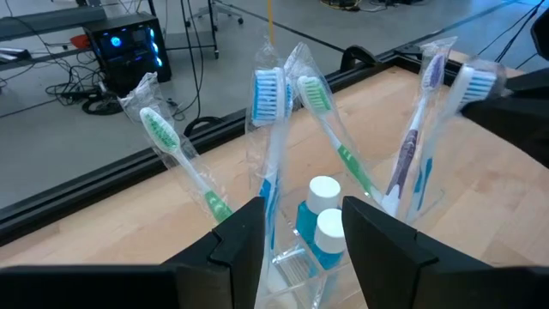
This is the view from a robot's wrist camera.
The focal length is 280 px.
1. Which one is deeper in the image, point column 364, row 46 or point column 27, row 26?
point column 364, row 46
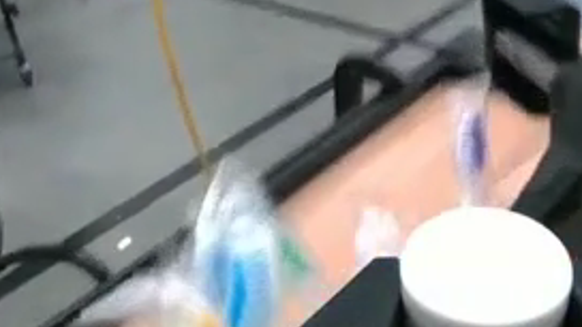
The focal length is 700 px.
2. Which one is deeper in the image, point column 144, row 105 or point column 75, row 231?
point column 144, row 105
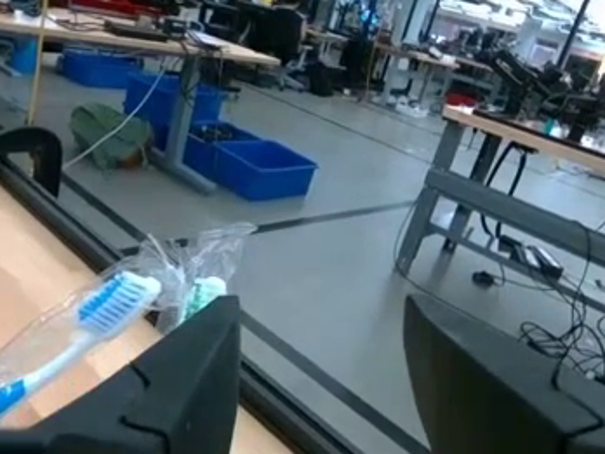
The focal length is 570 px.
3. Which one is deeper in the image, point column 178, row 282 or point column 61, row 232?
point column 61, row 232
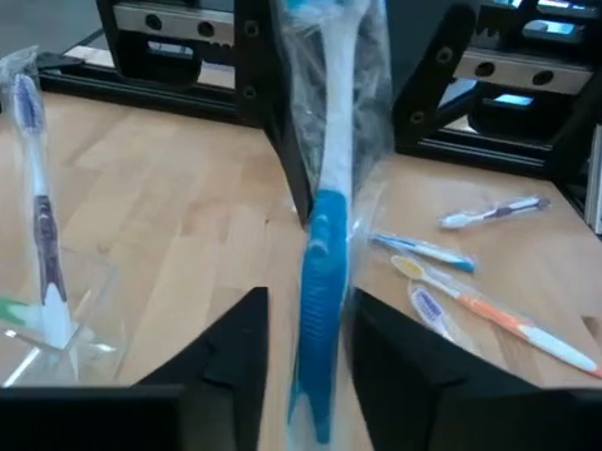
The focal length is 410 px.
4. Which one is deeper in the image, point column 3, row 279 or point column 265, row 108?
point column 3, row 279
